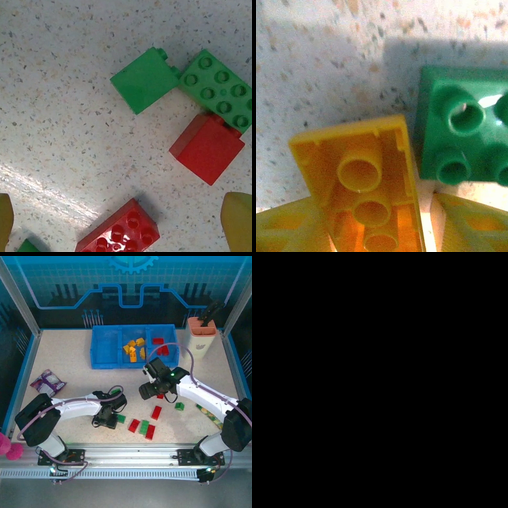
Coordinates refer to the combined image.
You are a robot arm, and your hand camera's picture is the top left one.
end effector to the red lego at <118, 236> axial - 6 cm.
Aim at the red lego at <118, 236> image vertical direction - Down.
